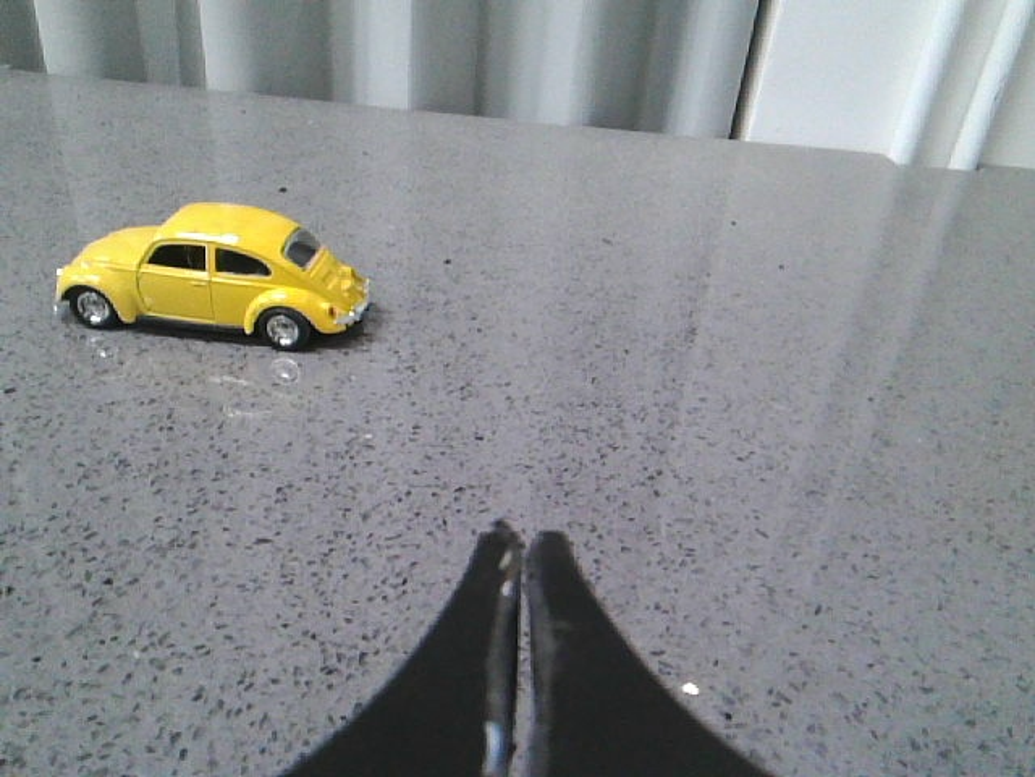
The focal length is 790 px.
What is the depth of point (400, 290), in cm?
34.3
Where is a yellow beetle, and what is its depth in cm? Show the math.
Location: (223, 266)
Endpoints: (208, 324), (222, 205)
Size in the image = sqrt((222 - 208)^2 + (324 - 205)^2) = 120 px
Actual size: about 4.5 cm
Depth = focal length * actual size / size in the image = 790 * 4.5 / 120 = 29.6 cm
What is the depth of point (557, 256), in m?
0.392
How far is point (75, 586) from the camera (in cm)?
18.8
